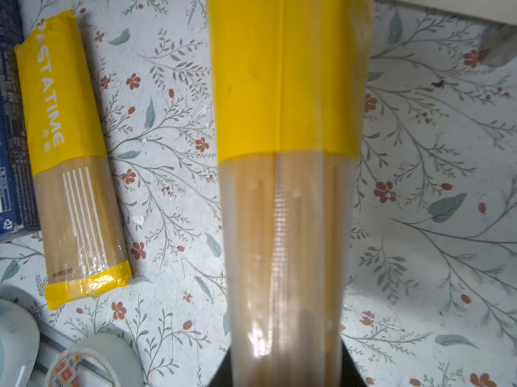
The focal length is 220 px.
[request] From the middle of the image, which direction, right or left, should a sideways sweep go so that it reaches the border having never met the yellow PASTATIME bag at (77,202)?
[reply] right
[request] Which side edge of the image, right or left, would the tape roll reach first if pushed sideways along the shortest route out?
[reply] left
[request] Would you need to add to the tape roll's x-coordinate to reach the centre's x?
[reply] yes
